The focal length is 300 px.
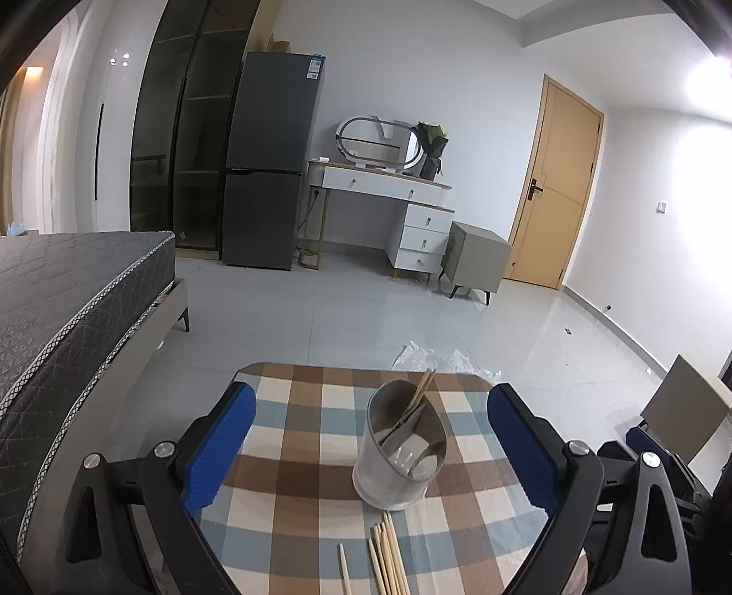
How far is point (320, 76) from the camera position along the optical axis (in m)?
1.379

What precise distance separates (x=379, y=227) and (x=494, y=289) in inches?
41.31

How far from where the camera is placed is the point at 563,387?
1265 mm

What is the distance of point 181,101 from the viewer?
135.1 cm

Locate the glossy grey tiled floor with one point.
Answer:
[371, 306]

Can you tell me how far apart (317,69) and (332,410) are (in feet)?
5.815

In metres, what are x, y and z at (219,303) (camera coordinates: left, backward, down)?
(0.762, -1.419, 0.028)

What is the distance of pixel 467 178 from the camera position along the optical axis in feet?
7.439

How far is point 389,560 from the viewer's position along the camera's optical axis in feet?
0.899

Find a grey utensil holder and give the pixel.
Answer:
[398, 453]

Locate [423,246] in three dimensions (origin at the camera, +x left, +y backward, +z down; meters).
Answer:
(-0.397, -2.033, -0.354)

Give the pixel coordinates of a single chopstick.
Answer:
[346,574]

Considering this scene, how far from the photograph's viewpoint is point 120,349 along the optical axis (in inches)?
24.66

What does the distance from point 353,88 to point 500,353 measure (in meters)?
2.097

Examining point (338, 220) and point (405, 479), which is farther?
point (338, 220)

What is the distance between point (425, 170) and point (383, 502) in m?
2.212

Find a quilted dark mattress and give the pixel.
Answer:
(58, 287)

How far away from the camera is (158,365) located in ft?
3.047

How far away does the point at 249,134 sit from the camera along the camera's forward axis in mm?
1464

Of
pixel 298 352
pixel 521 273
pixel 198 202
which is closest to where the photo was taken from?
pixel 298 352

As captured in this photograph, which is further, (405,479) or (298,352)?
(298,352)
